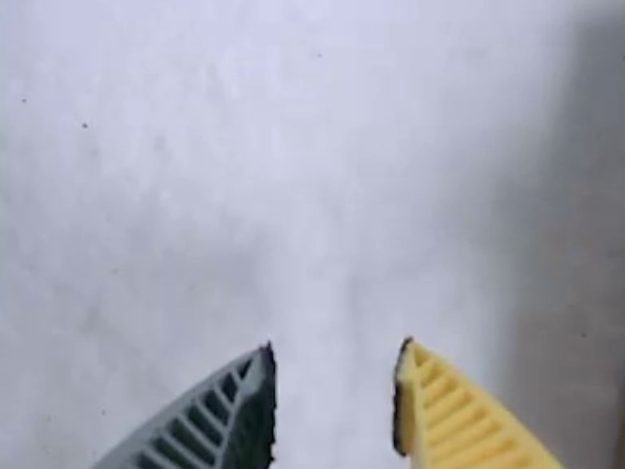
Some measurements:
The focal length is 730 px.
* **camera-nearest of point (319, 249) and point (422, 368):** Point (422, 368).
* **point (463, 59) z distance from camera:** 0.190 meters.
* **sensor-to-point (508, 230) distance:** 0.180 meters.
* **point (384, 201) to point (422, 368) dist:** 0.066 meters.
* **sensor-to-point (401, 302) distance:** 0.175 meters.
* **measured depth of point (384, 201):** 0.181 meters.
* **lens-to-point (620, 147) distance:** 0.185 meters.
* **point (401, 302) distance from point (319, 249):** 0.023 meters.
